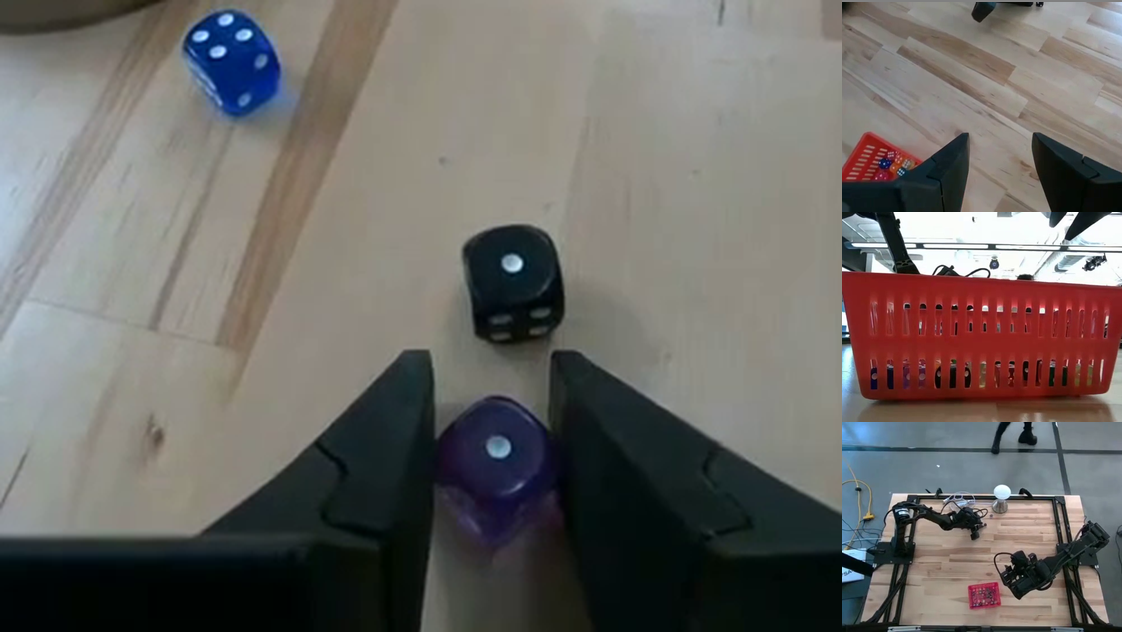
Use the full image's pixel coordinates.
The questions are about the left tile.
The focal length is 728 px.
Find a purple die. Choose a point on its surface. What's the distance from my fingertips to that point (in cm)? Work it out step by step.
Where the fingertips would meet: pixel (493, 401), depth ≈ 11.0 cm
Purple die: pixel (493, 469), depth ≈ 9.3 cm
Forward = object depth − fingertip depth = 9.3 − 11.0 = -1.7 cm
Right of the fingertips ≈ -0.1 cm
Down from the fingertips ≈ 0.6 cm
Straight-line distance = √(forward² + right² + down²) = √((-1.7)² + (-0.1)² + 0.6²) = 1.8 cm
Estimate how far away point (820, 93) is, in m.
0.139
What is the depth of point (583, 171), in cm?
13.7
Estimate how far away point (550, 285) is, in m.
0.110
